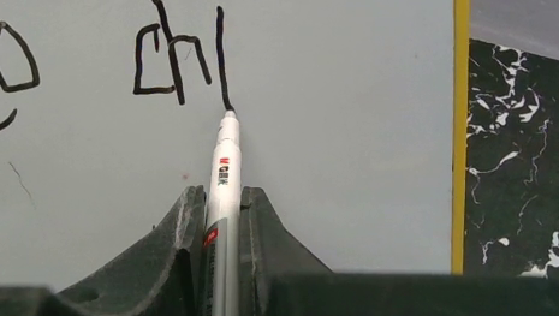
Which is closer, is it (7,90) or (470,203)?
(7,90)

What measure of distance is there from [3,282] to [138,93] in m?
0.12

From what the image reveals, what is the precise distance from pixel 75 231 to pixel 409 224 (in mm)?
148

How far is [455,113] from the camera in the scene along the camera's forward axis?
212 mm

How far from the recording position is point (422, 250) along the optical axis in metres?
0.25

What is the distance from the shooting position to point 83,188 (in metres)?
0.21

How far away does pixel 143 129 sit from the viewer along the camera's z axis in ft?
0.66

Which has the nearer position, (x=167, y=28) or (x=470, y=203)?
(x=167, y=28)

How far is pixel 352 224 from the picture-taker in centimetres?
23.5

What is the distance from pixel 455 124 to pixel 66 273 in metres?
0.18

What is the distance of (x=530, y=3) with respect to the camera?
44.1 centimetres

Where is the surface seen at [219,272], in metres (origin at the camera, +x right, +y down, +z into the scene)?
(-0.012, 0.023, 0.104)

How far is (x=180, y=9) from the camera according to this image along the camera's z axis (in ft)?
0.59

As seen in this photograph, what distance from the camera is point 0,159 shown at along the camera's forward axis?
20.2 centimetres

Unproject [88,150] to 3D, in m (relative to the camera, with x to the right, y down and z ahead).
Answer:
(-0.077, -0.003, 0.205)

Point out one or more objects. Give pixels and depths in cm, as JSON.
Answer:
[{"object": "silver marker", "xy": [225, 158], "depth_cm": 17.3}]

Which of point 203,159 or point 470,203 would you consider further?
point 470,203
